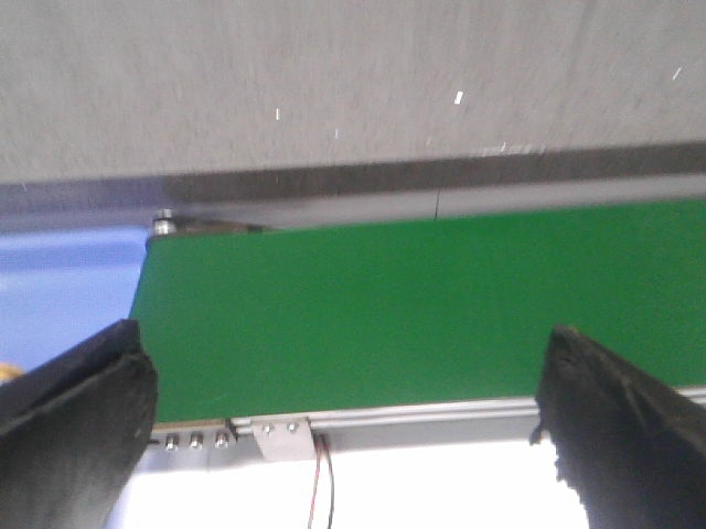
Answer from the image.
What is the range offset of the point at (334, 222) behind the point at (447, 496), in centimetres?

Approximately 12.9 centimetres

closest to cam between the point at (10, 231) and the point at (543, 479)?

The point at (543, 479)

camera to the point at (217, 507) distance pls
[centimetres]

Approximately 34.6 centimetres

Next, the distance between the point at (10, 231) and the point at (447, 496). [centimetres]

Approximately 41.1 centimetres

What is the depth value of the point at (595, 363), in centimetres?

Approximately 8.8 centimetres

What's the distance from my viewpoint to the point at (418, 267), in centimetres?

Approximately 38.1 centimetres

